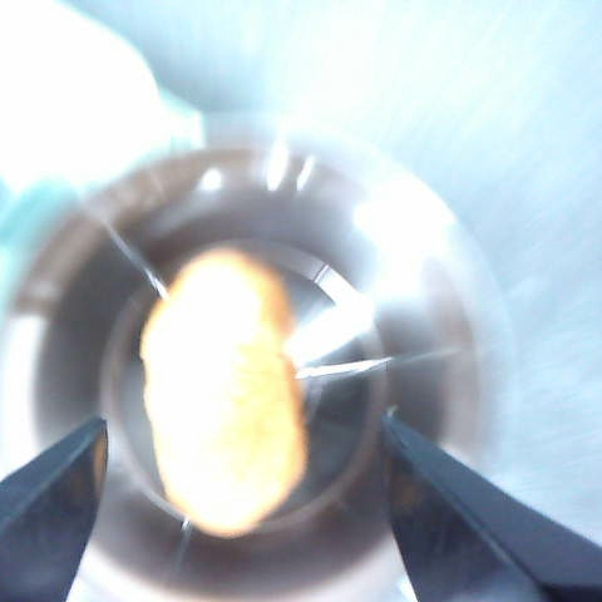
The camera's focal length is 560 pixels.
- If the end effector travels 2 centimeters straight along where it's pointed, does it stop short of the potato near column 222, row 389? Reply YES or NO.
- YES
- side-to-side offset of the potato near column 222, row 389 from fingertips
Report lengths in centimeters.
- left 0.6 centimeters
